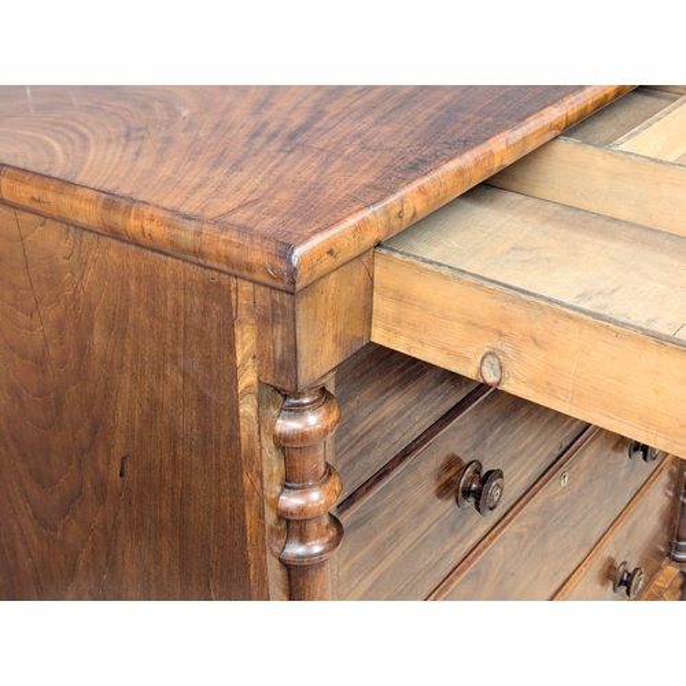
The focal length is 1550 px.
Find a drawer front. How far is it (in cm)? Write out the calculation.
Position in the image: (427, 498)
Endpoints: (339, 592), (550, 410)
Apparent size = √((550 − 339)² + (592 − 410)²) = 279 px
Real size ≈ 28.7 cm
Distance from the camera = focal length × real size ÷ apparent size = 1550 × 28.7 ÷ 279 = 159.4 cm
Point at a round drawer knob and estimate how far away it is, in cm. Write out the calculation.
Position in the image: (480, 489)
Endpoints: (476, 460), (483, 516)
Apparent size = √((483 − 476)² + (516 − 460)²) = 56 px
Real size ≈ 6.0 cm
Distance from the camera = focal length × real size ÷ apparent size = 1550 × 6.0 ÷ 56 = 166.1 cm
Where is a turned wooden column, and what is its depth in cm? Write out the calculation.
Position in the image: (308, 491)
Endpoints: (308, 390), (310, 598)
Apparent size = √((310 − 308)² + (598 − 390)²) = 208 px
Real size ≈ 18.2 cm
Distance from the camera = focal length × real size ÷ apparent size = 1550 × 18.2 ÷ 208 = 135.6 cm
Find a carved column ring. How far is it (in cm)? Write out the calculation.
Position in the image: (306, 419)
Endpoints: (275, 441), (335, 399)
Apparent size = √((335 − 275)² + (441 − 399)²) = 73 px
Real size ≈ 6.2 cm
Distance from the camera = focal length × real size ÷ apparent size = 1550 × 6.2 ÷ 73 = 131.6 cm
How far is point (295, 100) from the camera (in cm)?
149.4
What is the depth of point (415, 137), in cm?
138.7
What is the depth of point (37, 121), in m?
1.441
